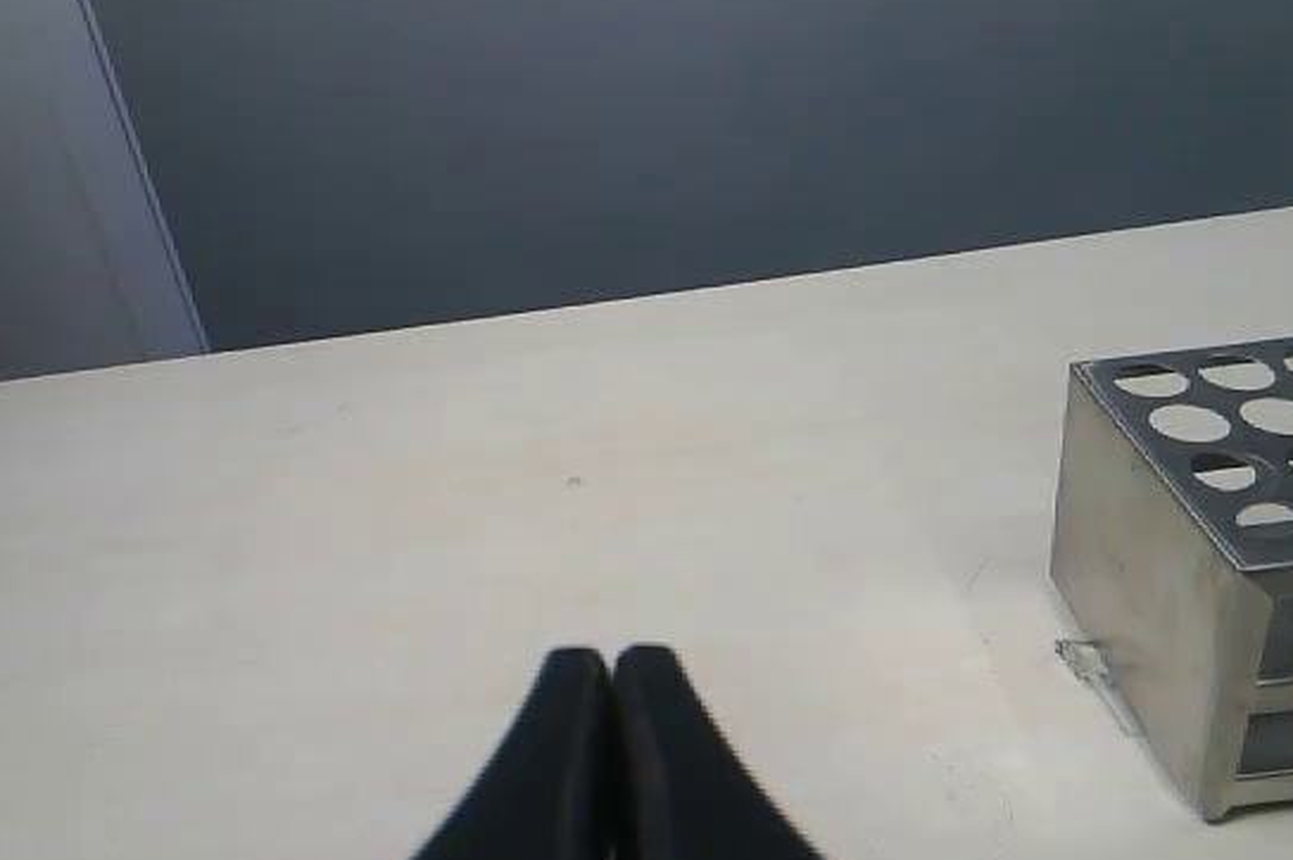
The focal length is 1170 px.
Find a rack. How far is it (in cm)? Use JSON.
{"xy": [1170, 597], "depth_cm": 33.8}
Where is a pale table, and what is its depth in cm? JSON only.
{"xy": [269, 597], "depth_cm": 49.1}
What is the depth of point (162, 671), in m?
0.457
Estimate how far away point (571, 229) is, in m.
1.040
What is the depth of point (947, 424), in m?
0.546
